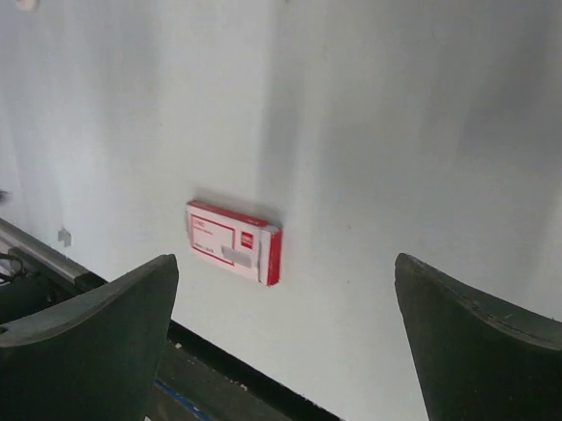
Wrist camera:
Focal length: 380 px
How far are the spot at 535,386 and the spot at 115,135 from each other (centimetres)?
Around 32.1 centimetres.
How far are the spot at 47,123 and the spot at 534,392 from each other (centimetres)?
Around 43.7 centimetres.
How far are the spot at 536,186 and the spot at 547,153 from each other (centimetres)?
Around 1.4 centimetres.
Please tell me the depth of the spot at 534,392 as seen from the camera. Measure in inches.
It's 2.5 inches away.
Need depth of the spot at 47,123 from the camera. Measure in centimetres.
Depth: 38.0 centimetres.
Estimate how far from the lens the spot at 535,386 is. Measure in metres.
Roughly 0.063 metres.
